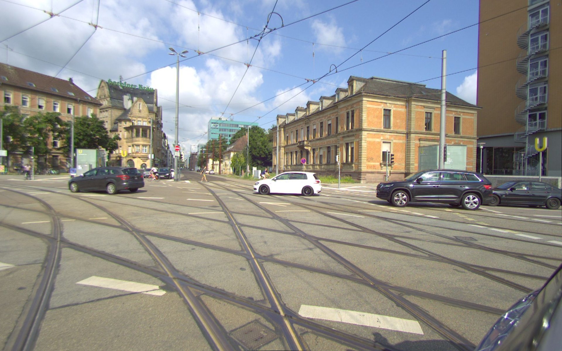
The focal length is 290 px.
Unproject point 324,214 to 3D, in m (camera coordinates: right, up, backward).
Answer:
(1.63, -1.39, -9.99)

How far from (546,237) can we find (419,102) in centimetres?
3457

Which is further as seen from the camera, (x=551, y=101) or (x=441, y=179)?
(x=551, y=101)

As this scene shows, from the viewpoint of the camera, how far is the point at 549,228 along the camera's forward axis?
7.93 metres

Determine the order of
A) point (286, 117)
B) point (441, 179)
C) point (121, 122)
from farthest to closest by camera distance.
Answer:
point (121, 122) → point (286, 117) → point (441, 179)

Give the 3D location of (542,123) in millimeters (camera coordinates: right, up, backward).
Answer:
(38206, 6699, -41886)

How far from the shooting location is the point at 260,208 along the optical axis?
11141 mm

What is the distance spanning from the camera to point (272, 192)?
1848 cm

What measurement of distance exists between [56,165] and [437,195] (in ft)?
232

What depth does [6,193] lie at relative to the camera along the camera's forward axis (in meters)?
15.3

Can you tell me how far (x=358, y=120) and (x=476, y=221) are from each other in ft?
94.9

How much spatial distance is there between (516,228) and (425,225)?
2426mm

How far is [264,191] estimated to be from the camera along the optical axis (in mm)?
17448

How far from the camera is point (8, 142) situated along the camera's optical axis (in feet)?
152

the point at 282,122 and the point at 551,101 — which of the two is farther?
the point at 282,122

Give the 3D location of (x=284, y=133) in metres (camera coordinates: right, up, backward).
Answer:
(1.56, 8.22, -63.74)

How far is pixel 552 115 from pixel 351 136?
2906cm

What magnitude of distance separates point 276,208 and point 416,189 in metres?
6.16

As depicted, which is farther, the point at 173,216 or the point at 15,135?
the point at 15,135

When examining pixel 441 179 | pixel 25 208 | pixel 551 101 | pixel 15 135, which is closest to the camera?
pixel 25 208

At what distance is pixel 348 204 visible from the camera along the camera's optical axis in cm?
1297

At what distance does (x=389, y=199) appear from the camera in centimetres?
1288

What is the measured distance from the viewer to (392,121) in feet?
122
